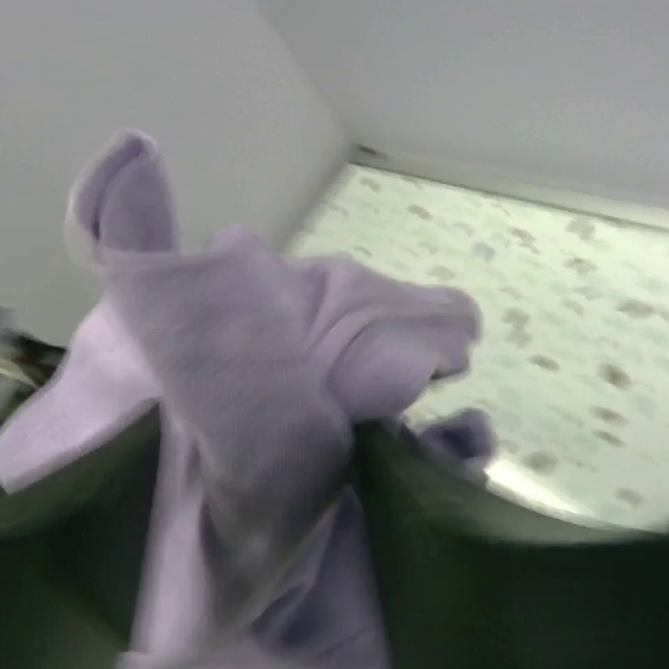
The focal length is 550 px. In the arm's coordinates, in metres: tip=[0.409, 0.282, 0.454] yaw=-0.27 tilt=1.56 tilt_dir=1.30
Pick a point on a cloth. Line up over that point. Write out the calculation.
Cloth: at (265, 351)
Going straight down, the gripper lands at: (256, 409)
Error right in the picture ~ 0.020 m
Error up in the picture ~ -0.005 m (measured in the arm's xy plane; from this camera angle, the point appears above the landing spot)
Picture right, in the arm's axes = (cos(yaw), sin(yaw)) = (cos(-0.27), sin(-0.27)) = (0.964, -0.267)
Picture up, in the arm's axes = (-sin(yaw), cos(yaw)) = (0.267, 0.964)
Move = error right * picture right + error up * picture up = 0.020 * (0.964, -0.267) + (-0.005) * (0.267, 0.964) = (0.018, -0.010) m
Goal = tip + move = (0.409, 0.282) + (0.018, -0.010) = (0.427, 0.272) m
Length of the move = sqrt(0.018**2 + (-0.010)**2) = 0.021 m
Already lined up (within 0.02 m)? 0.021 >= 0.02, so no
